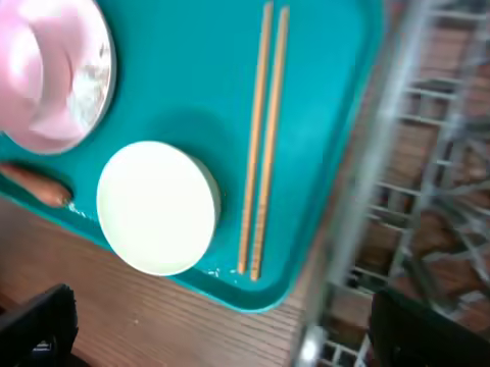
How far are the tips of the gripper jaws from the bowl near column 157, row 185? Report lengths in metres. 0.206 meters
